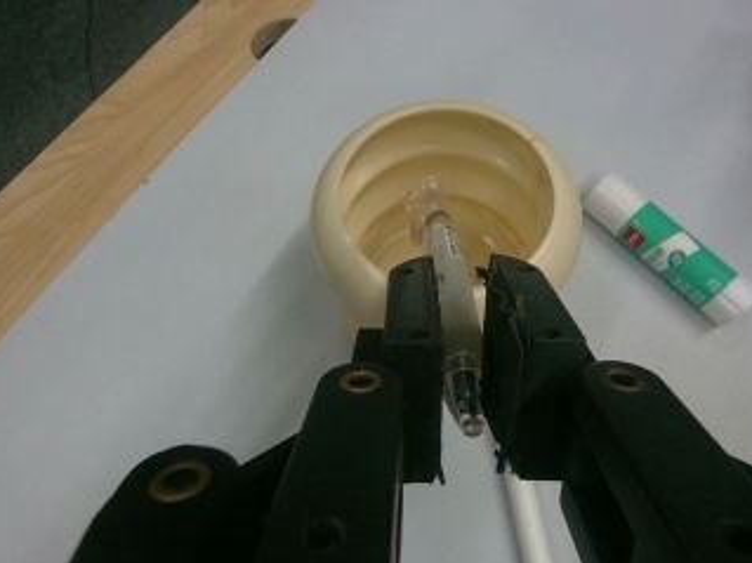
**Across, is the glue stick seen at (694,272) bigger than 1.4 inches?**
no

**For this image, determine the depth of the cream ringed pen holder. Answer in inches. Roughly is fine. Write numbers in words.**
nine inches

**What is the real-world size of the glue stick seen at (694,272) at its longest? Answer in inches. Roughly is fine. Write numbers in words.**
four inches

